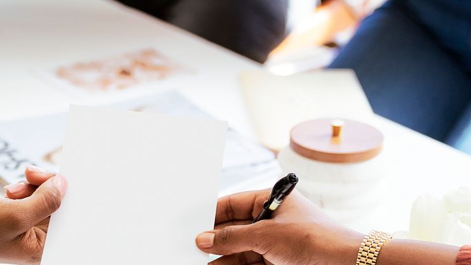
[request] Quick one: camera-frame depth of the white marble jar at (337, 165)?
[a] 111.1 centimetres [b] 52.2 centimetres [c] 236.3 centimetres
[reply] [a]
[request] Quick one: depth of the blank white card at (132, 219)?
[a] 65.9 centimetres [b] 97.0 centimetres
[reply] [b]
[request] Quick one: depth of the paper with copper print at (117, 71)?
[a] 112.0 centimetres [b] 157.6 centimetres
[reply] [b]
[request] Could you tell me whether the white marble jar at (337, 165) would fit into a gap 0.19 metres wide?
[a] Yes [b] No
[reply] [a]
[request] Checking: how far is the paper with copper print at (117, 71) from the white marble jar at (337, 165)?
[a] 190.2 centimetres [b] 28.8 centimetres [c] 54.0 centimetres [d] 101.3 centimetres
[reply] [c]
